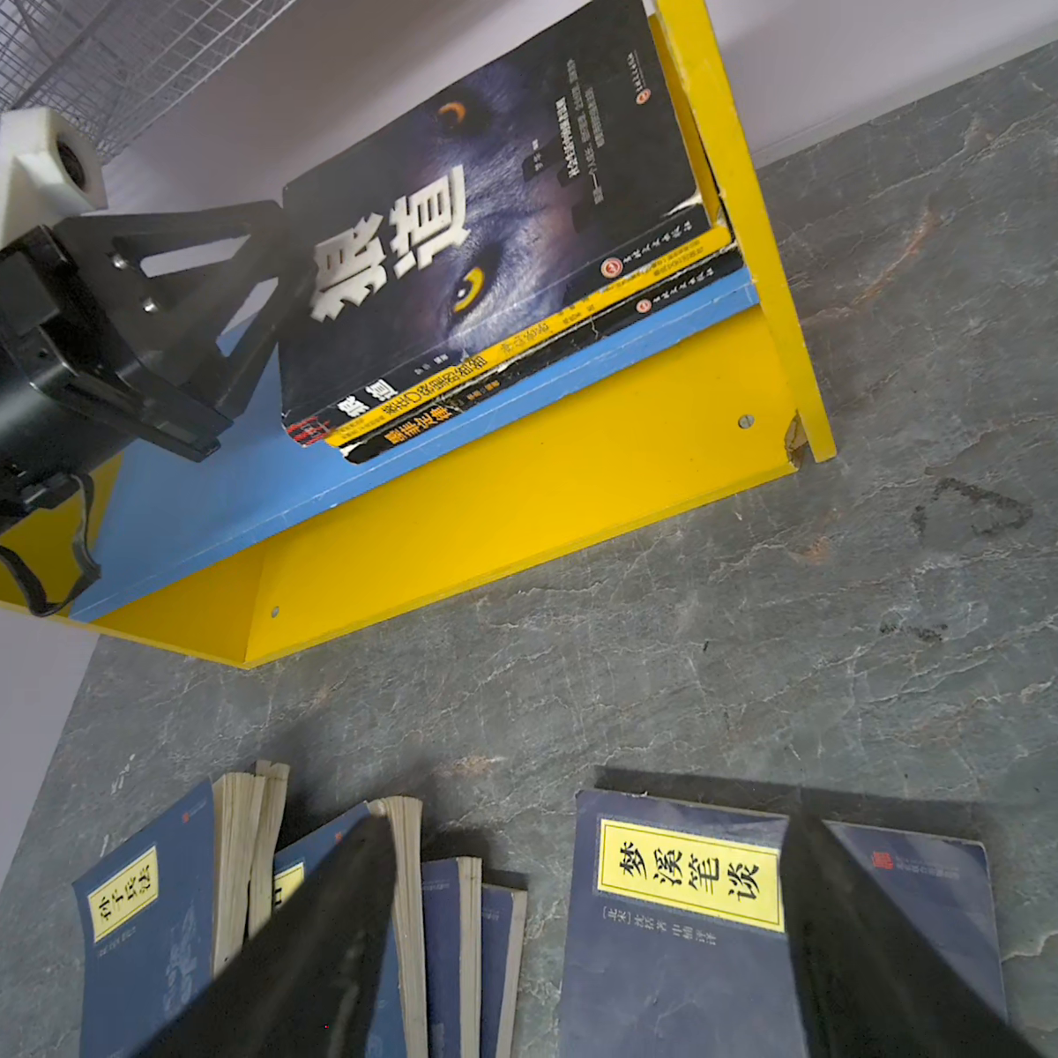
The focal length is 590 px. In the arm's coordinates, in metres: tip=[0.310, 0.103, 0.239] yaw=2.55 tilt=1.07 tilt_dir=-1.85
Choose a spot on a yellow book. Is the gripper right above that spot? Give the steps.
Yellow book: pixel (683, 253)
Going straight down, the gripper lands at: (825, 859)
Gap right in the image ~ 0.014 m (as if seen from straight overhead; perspective puts the point's pixel left of the landing spot)
Gap up in the image ~ 0.189 m
Image right, in the arm's axes = (cos(yaw), sin(yaw)) = (cos(2.55), sin(2.55)) = (-0.830, 0.558)
Image up, in the arm's axes = (-sin(yaw), cos(yaw)) = (-0.558, -0.830)
Move = gap right * image right + gap up * image up = 0.014 * (-0.830, 0.558) + 0.189 * (-0.558, -0.830) = (-0.117, -0.149) m
Target = tip + move = (0.310, 0.103) + (-0.117, -0.149) = (0.193, -0.046) m
Distance to move = sqrt((-0.117)**2 + (-0.149)**2) = 0.189 m
Lined up (within 0.02 m)? 0.189 >= 0.02, so no
